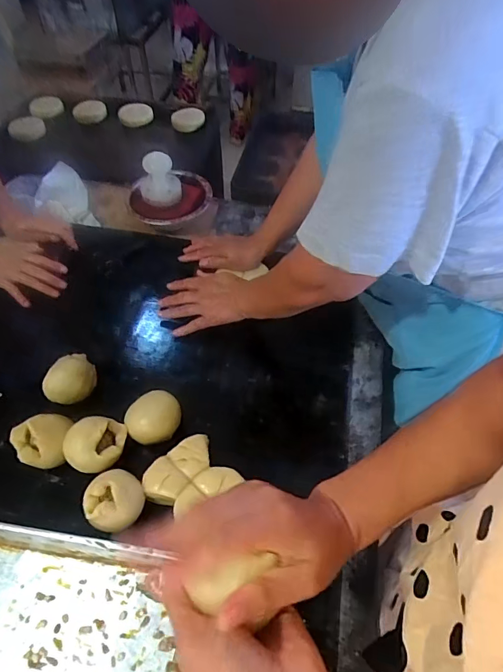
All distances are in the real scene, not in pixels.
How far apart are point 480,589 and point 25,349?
717mm

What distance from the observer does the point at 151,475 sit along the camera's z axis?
0.539 m

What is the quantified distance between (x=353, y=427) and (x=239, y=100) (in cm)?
207.4

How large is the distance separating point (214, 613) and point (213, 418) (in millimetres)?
379

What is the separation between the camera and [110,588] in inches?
19.46

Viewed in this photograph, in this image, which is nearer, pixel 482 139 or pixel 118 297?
pixel 482 139

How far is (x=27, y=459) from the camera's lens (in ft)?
1.819

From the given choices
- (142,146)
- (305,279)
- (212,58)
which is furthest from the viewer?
(212,58)

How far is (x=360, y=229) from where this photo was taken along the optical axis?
1.284ft

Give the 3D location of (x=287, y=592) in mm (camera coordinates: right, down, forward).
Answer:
(22, 158, 254)

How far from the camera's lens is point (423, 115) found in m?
0.298

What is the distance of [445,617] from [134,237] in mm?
811

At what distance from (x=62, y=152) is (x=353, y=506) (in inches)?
51.64

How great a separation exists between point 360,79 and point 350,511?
33.3 cm

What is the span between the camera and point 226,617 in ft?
0.766

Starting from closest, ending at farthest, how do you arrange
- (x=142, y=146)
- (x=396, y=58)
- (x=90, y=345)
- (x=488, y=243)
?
(x=396, y=58)
(x=488, y=243)
(x=90, y=345)
(x=142, y=146)

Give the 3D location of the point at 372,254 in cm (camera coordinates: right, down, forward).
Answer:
(12.0, -8.1, 41.2)

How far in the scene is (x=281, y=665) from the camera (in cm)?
23.6

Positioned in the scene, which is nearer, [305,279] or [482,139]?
[482,139]

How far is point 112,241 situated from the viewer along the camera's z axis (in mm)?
859

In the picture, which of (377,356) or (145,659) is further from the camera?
(377,356)

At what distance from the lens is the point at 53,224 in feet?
2.669

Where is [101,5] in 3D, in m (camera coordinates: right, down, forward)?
(-0.669, -1.474, 1.845)
